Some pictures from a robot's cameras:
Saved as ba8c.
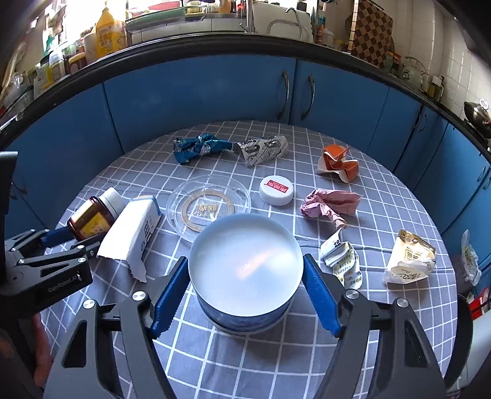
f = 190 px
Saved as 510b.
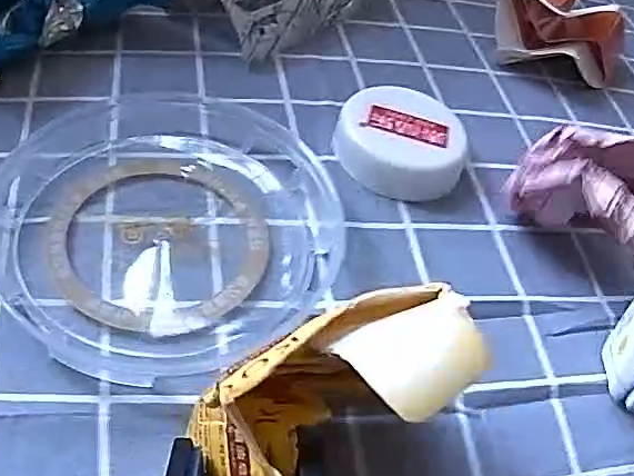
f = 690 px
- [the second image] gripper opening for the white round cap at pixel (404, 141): 40 mm
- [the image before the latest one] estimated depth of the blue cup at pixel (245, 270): 109 mm
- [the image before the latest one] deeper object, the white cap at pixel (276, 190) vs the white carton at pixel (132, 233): the white cap
